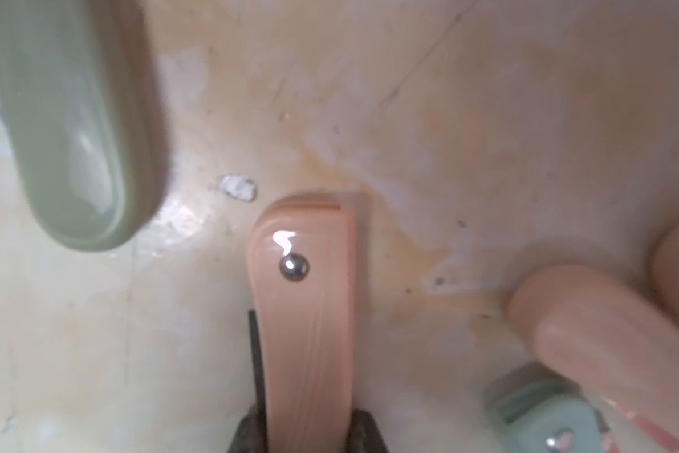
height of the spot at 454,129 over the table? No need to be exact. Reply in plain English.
It's 0 millimeters up.
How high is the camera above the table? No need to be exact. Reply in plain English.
The camera is at 78 millimeters.
